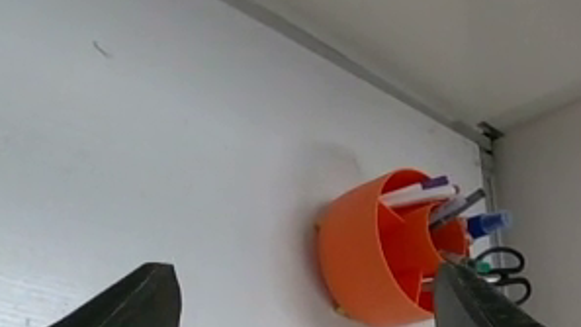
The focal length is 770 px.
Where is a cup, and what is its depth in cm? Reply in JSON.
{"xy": [378, 249], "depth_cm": 69.0}
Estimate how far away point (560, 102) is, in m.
1.064
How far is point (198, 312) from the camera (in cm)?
63.9
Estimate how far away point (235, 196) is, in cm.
71.0
